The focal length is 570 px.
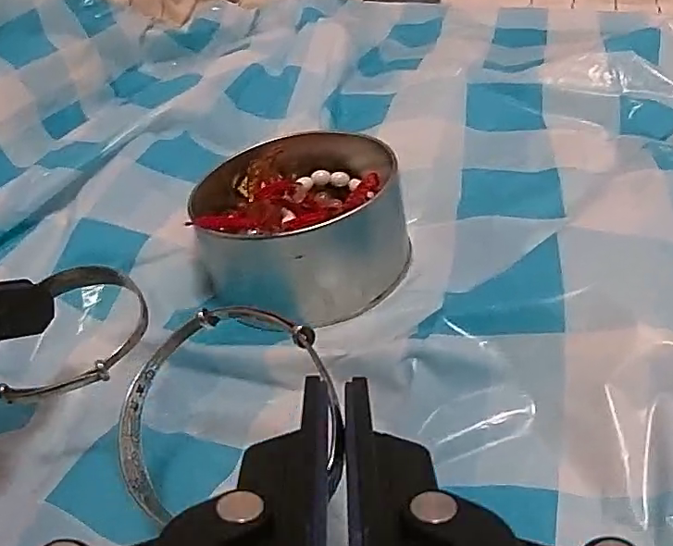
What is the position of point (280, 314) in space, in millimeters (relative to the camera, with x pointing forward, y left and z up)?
(243, 24, -18)

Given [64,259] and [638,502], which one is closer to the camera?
[638,502]

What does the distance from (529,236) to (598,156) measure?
100 mm

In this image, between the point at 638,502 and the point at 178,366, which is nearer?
the point at 638,502

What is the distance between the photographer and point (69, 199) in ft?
1.140

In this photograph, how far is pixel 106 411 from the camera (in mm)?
220

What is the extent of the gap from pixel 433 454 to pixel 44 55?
1.631 feet

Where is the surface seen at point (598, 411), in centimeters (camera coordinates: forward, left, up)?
(16.7, -8.5, -4.5)

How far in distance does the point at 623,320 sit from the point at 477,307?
5.3 centimetres

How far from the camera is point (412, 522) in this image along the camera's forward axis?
7.6 centimetres

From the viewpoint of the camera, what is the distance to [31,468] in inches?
7.58

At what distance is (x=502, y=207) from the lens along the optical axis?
0.287 m

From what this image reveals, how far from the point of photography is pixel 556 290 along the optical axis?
0.626 ft

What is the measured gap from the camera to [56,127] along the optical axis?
1.552ft

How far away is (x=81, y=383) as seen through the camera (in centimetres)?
23.5

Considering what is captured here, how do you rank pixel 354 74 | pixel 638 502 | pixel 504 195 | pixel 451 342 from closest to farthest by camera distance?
pixel 638 502
pixel 451 342
pixel 504 195
pixel 354 74

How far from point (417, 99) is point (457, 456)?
0.936 feet

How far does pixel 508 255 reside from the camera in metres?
0.251

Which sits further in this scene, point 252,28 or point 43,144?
point 252,28

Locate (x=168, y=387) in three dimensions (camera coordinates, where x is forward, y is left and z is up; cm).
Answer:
(23.0, 7.0, -4.8)

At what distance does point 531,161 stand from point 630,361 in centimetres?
18.0

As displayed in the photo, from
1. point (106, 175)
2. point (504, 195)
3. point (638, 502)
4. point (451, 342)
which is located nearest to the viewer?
point (638, 502)

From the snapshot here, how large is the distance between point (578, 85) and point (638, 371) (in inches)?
10.87
